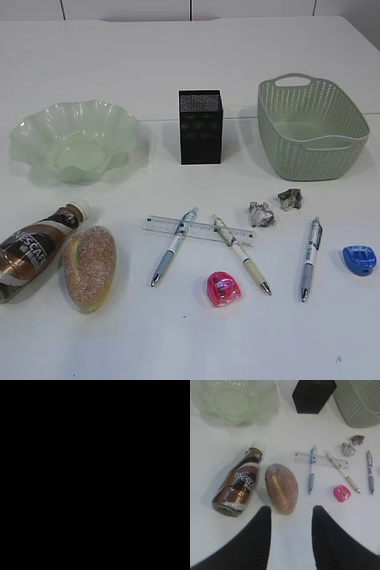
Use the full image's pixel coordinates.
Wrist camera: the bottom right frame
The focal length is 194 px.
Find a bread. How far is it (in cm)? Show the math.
Location: (281, 488)
Edge pixels: (275, 463), (289, 513)
Size in the image = √((289 − 275)² + (513 − 463)²) = 52 px
Real size ≈ 11.0 cm
Distance from the camera = focal length × real size ÷ size in the image = 194 × 11.0 ÷ 52 = 41.0 cm
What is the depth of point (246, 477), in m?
0.369
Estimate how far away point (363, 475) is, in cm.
54.9
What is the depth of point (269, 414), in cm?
52.7
